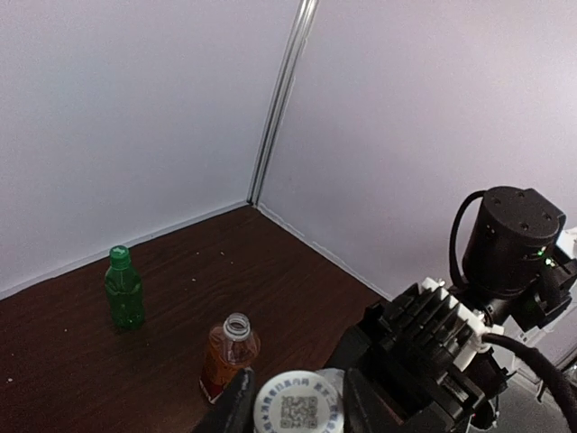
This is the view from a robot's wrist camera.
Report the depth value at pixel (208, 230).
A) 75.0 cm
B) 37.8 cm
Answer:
A
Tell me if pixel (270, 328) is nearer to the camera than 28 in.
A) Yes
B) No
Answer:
A
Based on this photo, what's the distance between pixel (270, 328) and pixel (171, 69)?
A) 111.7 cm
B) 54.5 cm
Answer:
B
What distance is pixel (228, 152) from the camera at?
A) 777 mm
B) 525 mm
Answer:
A
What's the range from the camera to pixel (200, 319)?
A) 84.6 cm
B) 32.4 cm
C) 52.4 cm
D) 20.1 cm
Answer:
C
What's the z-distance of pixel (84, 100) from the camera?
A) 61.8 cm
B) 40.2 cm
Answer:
B
